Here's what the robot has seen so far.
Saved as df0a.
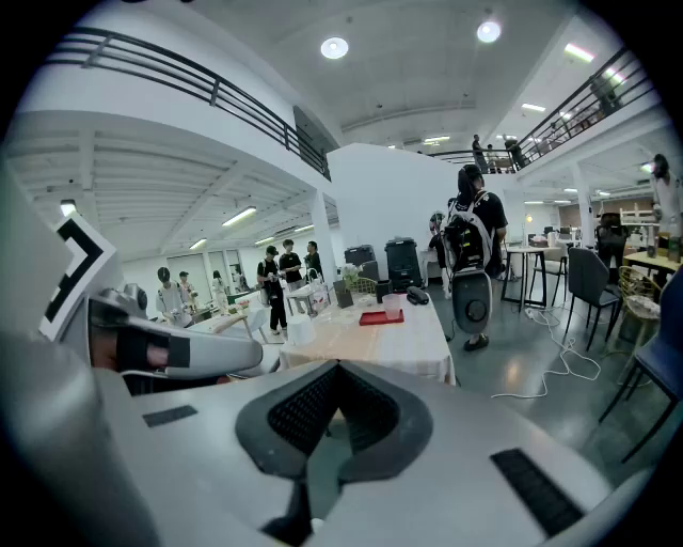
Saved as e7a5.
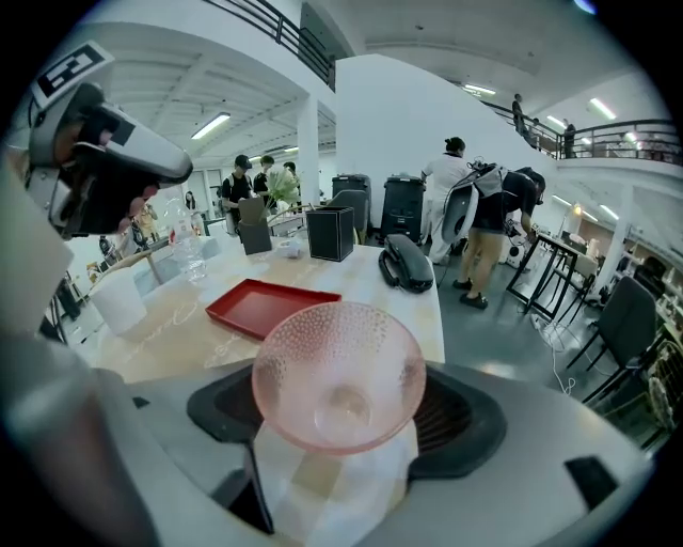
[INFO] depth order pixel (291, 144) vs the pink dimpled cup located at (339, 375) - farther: pixel (291, 144)
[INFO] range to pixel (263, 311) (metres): 0.22
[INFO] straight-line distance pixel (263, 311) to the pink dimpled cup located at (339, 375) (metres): 0.18
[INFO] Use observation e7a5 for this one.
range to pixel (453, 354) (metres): 0.84
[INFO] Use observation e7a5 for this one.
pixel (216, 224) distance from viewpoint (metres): 3.15
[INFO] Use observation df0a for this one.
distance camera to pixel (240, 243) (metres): 4.51
